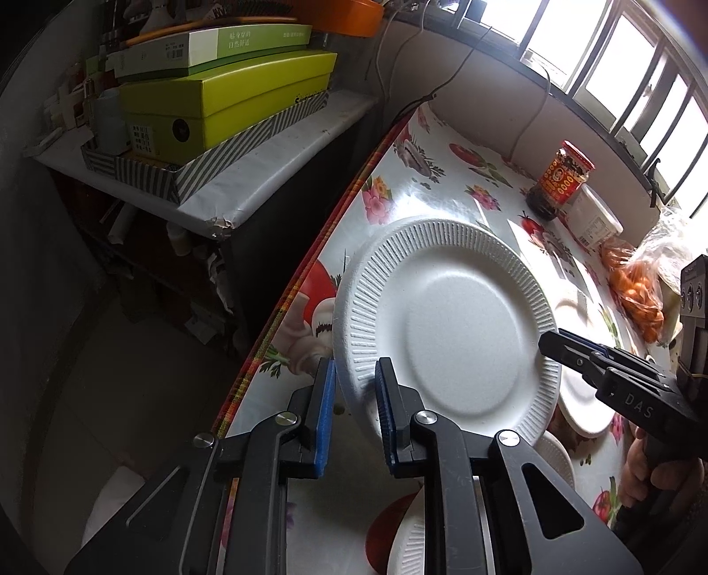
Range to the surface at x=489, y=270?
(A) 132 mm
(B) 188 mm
B
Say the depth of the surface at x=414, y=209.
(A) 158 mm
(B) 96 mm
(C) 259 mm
C
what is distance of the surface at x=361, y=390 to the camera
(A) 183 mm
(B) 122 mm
B
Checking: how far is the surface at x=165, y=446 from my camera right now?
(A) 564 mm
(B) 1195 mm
A
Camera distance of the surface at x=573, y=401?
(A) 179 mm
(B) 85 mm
A
